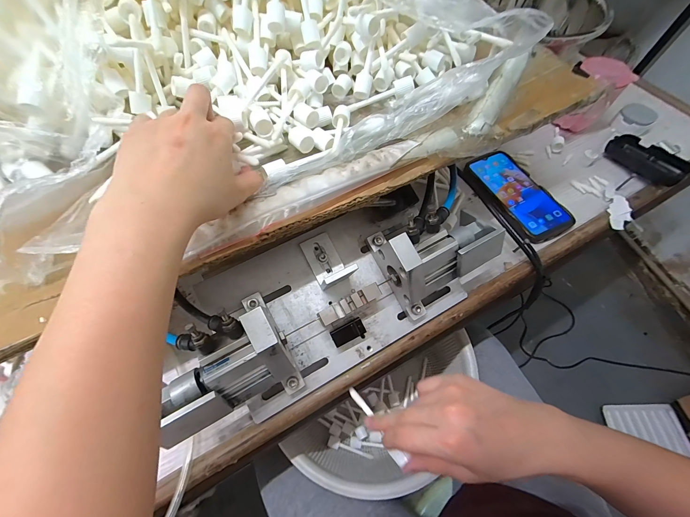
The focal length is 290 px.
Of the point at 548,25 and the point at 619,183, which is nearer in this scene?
the point at 548,25

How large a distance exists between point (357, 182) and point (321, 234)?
99 millimetres

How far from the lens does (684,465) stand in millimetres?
248

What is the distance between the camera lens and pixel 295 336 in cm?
32.1

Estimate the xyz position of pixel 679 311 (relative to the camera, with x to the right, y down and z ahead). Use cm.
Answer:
(121.7, 19.4, 106.0)

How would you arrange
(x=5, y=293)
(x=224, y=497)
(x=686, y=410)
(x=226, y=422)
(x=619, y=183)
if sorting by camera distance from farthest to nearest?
(x=686, y=410) > (x=224, y=497) > (x=619, y=183) > (x=226, y=422) > (x=5, y=293)

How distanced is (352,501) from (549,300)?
1091 millimetres

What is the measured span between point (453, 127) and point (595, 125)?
1.589 ft

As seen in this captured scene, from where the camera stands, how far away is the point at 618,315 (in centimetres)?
111.2

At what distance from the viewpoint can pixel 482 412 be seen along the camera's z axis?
227 millimetres

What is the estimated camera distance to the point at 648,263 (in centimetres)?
113.7

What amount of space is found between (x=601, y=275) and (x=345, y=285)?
1308mm

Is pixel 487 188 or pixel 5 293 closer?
pixel 5 293

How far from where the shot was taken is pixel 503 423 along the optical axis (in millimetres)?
225

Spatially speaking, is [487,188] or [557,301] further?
[557,301]

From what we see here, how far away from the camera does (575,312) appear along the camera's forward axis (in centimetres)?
112.4

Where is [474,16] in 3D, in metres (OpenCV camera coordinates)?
(0.129, -0.242, 0.291)

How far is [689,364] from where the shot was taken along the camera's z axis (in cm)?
102.9

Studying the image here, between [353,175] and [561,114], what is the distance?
25.5 centimetres

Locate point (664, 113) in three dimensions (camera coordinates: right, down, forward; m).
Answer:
(0.638, -0.290, 0.581)

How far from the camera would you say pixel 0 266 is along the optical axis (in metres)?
0.215

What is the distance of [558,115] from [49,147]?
0.514 m

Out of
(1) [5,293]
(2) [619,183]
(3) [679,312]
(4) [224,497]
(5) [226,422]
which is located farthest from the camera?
(3) [679,312]
